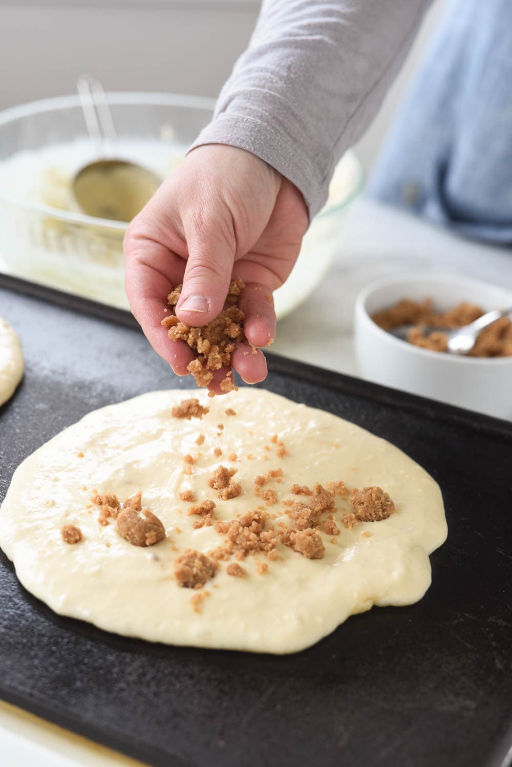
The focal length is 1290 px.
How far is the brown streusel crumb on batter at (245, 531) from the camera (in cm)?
50.2
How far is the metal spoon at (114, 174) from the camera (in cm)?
70.0
